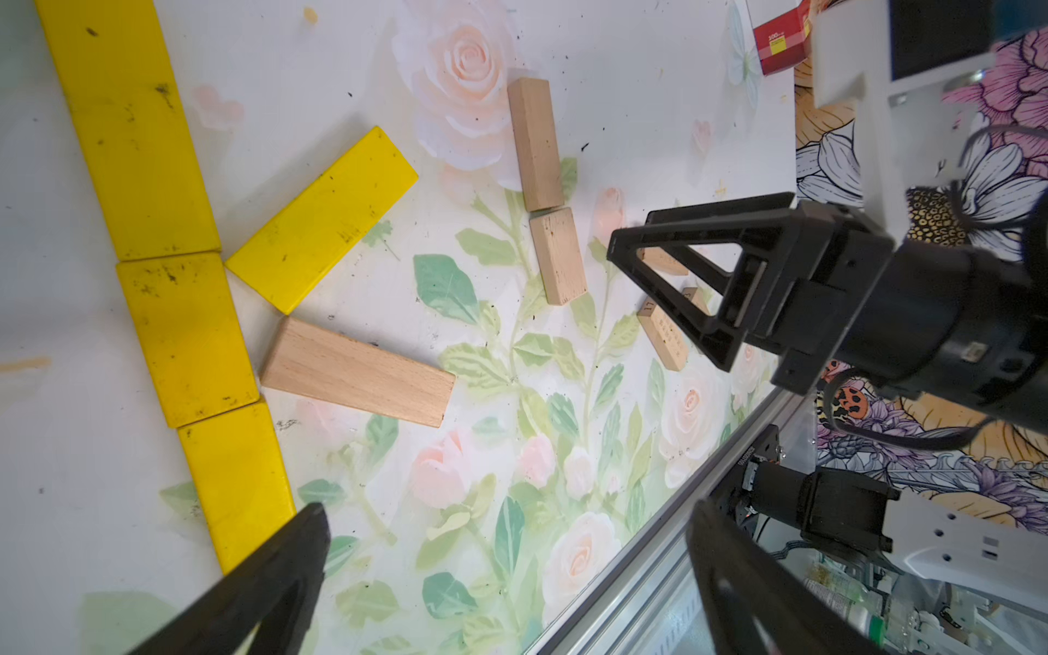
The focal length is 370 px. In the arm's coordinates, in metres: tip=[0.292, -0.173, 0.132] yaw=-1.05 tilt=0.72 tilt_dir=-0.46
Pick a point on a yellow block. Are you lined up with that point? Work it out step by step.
Yellow block: pixel (292, 251)
Spot straight below the gripper: (382, 406)
Error right in the image ≈ -0.034 m
Error up in the image ≈ 0.071 m
Image right, in the arm's axes = (cos(yaw), sin(yaw)) = (cos(-1.05), sin(-1.05)) = (0.498, -0.867)
Image up, in the arm's axes = (-sin(yaw), cos(yaw)) = (0.867, 0.498)
Move = error right × image right + error up × image up = -0.034 × (0.498, -0.867) + 0.071 × (0.867, 0.498) = (0.045, 0.065) m
Goal = tip + move = (0.292, -0.173) + (0.045, 0.065) = (0.337, -0.108) m
Distance to move = √(0.045² + 0.065²) = 0.079 m
Lined up (within 0.02 m)? 0.079 ≥ 0.02, so no
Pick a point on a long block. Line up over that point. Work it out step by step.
Long block: pixel (176, 290)
Spot straight below the gripper: (382, 406)
Error right in the image ≈ -0.072 m
Error up in the image ≈ 0.057 m
Image right, in the arm's axes = (cos(yaw), sin(yaw)) = (cos(-1.05), sin(-1.05)) = (0.498, -0.867)
Image up, in the arm's axes = (-sin(yaw), cos(yaw)) = (0.867, 0.498)
Move = error right × image right + error up × image up = -0.072 × (0.498, -0.867) + 0.057 × (0.867, 0.498) = (0.014, 0.091) m
Goal = tip + move = (0.292, -0.173) + (0.014, 0.091) = (0.306, -0.082) m
Distance to move = √(0.014² + 0.091²) = 0.092 m
Lined up before the move (within 0.02 m)? 0.092 ≥ 0.02, so no
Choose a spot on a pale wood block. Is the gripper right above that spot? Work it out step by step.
Pale wood block: pixel (318, 364)
Spot straight below the gripper: (382, 406)
Error right in the image ≈ -0.027 m
Error up in the image ≈ 0.023 m
Image right, in the arm's axes = (cos(yaw), sin(yaw)) = (cos(-1.05), sin(-1.05)) = (0.498, -0.867)
Image up, in the arm's axes = (-sin(yaw), cos(yaw)) = (0.867, 0.498)
Move = error right × image right + error up × image up = -0.027 × (0.498, -0.867) + 0.023 × (0.867, 0.498) = (0.006, 0.035) m
Goal = tip + move = (0.292, -0.173) + (0.006, 0.035) = (0.298, -0.138) m
Distance to move = √(0.006² + 0.035²) = 0.036 m
Lined up (within 0.02 m)? 0.036 ≥ 0.02, so no
